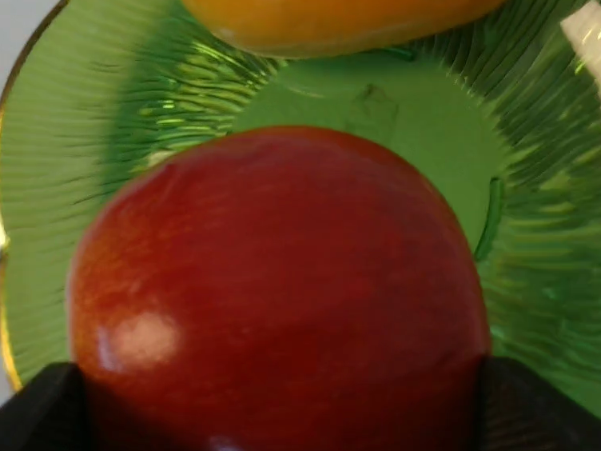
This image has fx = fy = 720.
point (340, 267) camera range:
10.5 centimetres
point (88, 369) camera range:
10.6 centimetres
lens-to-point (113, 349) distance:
10.3 centimetres
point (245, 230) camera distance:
10.5 centimetres
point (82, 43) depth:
22.1 centimetres
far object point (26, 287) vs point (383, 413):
Point (26, 287)
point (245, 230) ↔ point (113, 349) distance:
2.6 centimetres
